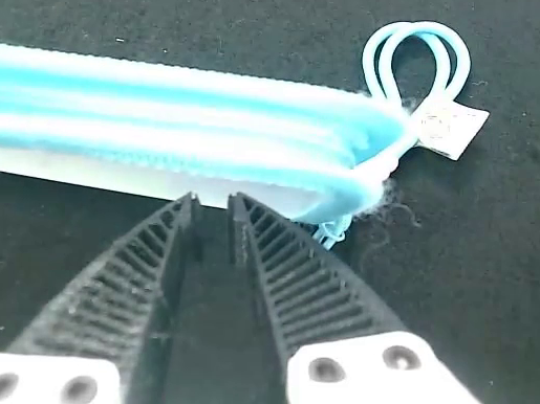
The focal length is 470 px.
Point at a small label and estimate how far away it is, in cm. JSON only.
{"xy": [449, 126], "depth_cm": 22.1}
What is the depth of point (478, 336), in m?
0.182
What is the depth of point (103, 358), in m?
0.082
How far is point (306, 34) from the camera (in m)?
0.251
